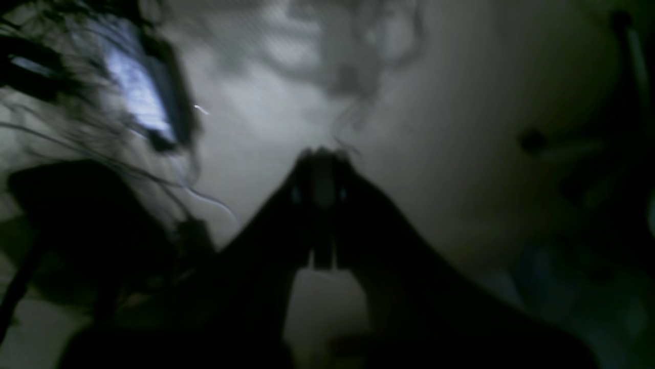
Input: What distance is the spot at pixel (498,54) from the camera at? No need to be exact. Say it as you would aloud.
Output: Seven inches.
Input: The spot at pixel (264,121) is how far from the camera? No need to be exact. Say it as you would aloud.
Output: Seven inches.
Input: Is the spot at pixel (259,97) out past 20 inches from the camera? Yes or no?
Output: No.
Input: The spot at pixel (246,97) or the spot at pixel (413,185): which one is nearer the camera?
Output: The spot at pixel (246,97).
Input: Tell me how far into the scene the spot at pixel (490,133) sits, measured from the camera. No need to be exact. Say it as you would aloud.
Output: Eight inches.
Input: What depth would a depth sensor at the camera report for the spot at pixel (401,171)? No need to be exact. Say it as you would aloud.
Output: Eight inches.
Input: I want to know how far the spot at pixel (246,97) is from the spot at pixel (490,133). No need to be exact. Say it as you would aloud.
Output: Seven inches.
